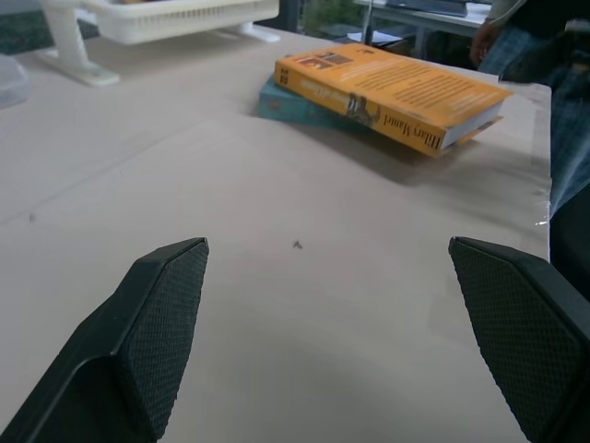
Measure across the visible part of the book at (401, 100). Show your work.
True span ≈ 24.8 cm
Edge pixels: (281, 59), (484, 128)
Span in pixels = √((484 - 281)² + (128 - 59)²) = 214 px
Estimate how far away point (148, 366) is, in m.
0.064
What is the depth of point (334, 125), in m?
0.439
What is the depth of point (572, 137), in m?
0.945
